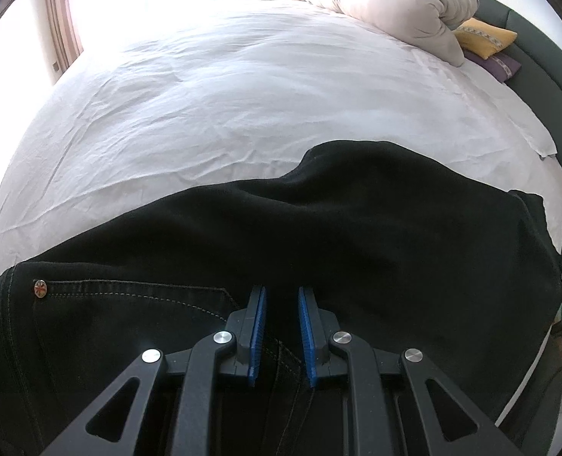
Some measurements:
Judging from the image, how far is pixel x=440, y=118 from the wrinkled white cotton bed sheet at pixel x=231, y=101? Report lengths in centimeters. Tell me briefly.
My estimate is 33.9 cm.
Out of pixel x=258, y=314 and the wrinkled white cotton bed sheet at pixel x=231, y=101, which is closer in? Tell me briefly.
Pixel x=258, y=314 is closer to the camera.
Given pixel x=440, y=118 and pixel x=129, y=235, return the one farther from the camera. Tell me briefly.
Looks like pixel x=440, y=118.
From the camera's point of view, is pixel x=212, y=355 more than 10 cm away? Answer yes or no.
No
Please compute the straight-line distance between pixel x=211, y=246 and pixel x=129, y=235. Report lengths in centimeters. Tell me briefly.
Just about 5.1 cm.
